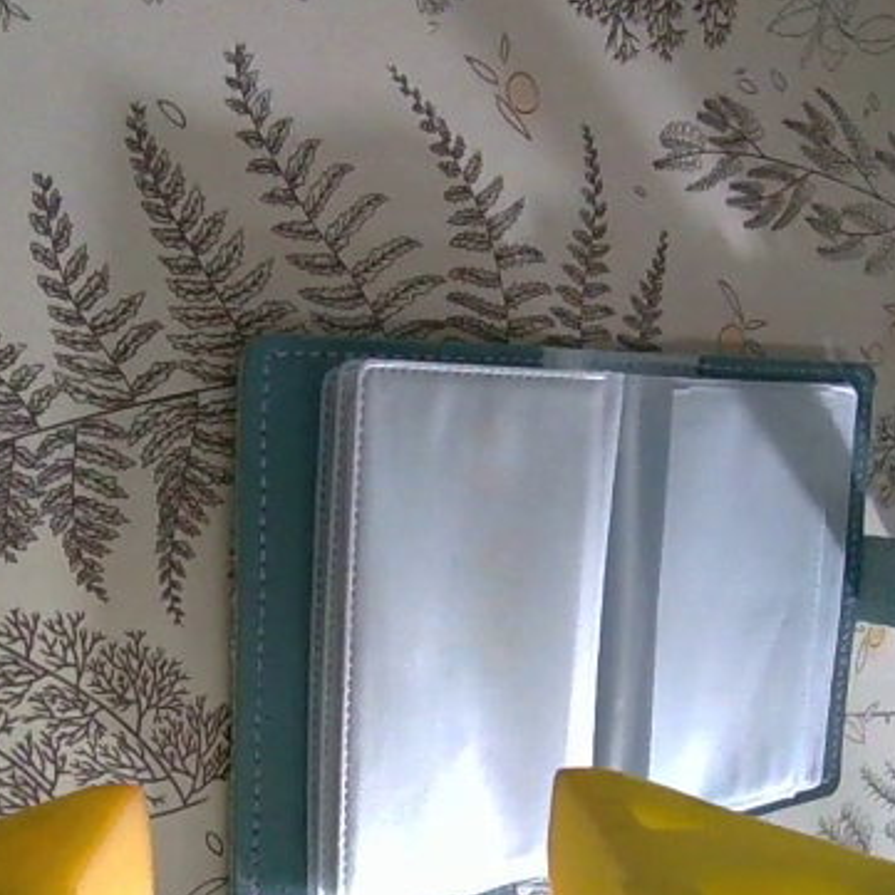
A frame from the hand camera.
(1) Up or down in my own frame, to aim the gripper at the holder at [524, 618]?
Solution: Down
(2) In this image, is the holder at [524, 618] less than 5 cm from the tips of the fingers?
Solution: No
